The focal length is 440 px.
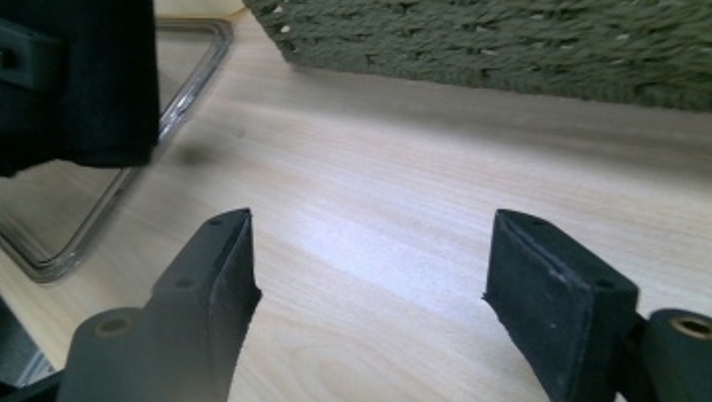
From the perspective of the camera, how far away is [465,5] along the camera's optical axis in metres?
0.149

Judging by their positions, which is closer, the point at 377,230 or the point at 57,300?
the point at 377,230

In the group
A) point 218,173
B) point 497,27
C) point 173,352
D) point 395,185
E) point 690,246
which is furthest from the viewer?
point 218,173

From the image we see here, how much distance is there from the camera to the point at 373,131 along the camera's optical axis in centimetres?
19.4

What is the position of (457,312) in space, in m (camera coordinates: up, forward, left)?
(-0.036, 0.141, -0.032)

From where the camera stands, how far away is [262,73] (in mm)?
253

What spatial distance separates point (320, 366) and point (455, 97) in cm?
11.9

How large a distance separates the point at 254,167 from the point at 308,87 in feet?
0.168

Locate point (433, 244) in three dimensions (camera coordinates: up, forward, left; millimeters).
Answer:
(-15, 157, -27)

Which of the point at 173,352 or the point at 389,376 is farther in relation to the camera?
the point at 389,376

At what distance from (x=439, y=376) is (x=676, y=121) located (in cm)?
10.9

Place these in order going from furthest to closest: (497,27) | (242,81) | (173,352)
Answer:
(242,81) > (497,27) > (173,352)

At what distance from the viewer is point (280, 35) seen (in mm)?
224

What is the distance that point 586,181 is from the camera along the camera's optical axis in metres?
0.145

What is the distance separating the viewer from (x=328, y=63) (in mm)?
222

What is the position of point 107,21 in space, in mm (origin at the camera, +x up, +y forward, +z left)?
(74, 175, 102)

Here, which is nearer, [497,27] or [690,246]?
[690,246]

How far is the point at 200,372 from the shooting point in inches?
2.75

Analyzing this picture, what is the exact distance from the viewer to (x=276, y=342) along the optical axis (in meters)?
0.163

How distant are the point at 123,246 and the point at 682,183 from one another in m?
0.245

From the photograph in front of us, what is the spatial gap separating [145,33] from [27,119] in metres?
0.066

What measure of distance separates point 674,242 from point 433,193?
2.91 inches

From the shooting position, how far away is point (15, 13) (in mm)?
175
